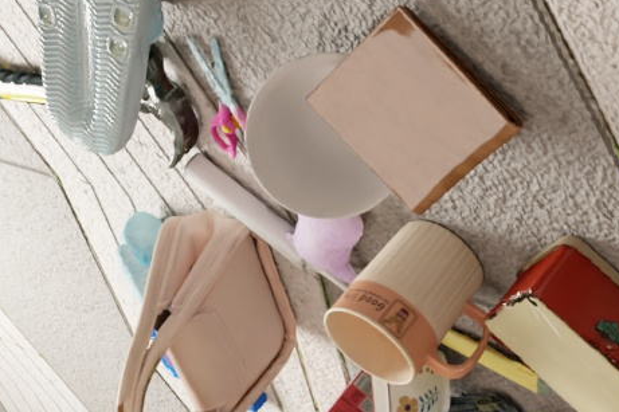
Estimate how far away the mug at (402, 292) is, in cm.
96.0
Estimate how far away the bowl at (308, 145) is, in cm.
88.8
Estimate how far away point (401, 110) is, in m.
0.812
